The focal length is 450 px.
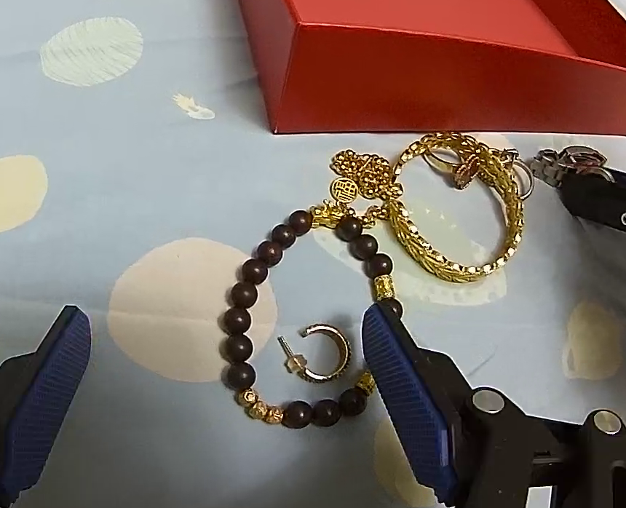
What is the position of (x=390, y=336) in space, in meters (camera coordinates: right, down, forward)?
(0.019, 0.020, 0.105)

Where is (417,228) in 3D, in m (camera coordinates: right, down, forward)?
(0.035, -0.008, 0.148)

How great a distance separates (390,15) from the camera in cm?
21.6

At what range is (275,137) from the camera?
0.528ft

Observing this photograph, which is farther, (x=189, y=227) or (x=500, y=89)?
(x=500, y=89)

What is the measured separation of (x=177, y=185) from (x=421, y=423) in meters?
0.105

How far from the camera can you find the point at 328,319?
0.443ft

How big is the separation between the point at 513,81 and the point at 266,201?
0.110 metres

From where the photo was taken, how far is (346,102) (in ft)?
0.497

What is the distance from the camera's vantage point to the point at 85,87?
15.2cm

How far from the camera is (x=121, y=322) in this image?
0.119 metres

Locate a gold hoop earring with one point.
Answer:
(325, 351)

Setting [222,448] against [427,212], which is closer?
[222,448]

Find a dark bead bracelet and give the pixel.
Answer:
[256,276]

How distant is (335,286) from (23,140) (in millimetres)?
121

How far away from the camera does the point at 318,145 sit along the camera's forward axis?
0.164 m

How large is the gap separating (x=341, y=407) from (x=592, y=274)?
0.416ft

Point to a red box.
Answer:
(458, 73)

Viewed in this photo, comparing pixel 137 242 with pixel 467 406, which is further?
pixel 137 242
